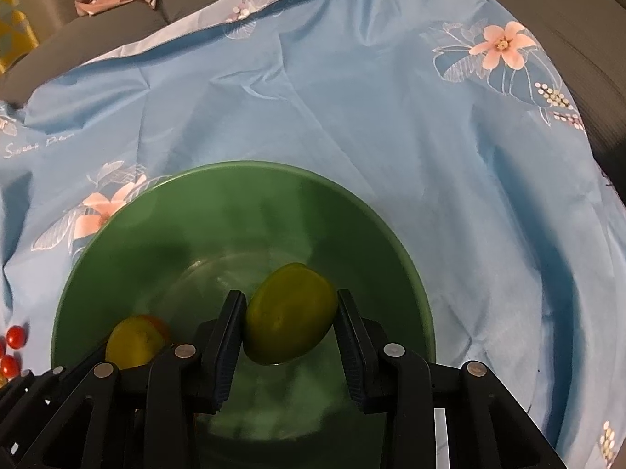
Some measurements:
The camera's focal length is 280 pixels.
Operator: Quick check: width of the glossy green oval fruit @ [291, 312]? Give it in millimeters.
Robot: Roughly 31 millimetres.
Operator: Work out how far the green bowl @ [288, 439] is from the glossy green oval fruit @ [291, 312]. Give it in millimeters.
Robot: That's roughly 107 millimetres.
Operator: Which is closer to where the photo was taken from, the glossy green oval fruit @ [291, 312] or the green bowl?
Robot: Should be the glossy green oval fruit.
